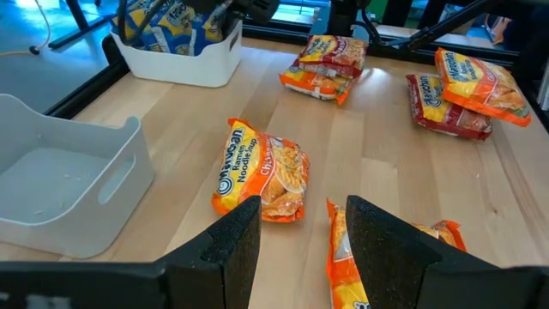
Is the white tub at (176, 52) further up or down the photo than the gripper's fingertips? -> Up.
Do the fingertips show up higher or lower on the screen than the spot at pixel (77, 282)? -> Higher.
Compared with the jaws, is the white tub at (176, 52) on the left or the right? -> Left.
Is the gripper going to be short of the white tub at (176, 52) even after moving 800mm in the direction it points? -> No.
